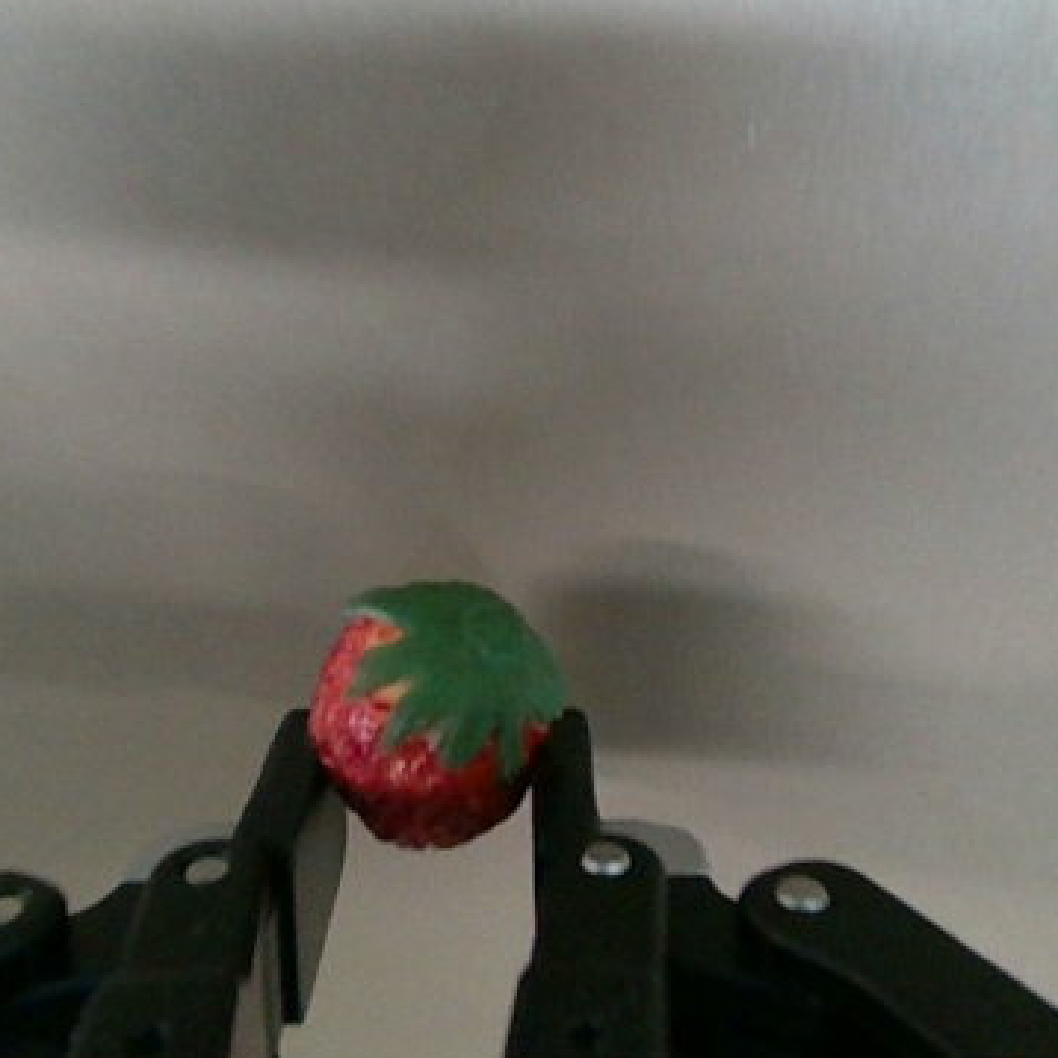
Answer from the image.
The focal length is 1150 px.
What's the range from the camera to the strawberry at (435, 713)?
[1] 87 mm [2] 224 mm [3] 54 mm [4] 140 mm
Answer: [4] 140 mm
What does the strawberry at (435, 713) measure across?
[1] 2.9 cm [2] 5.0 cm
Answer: [1] 2.9 cm
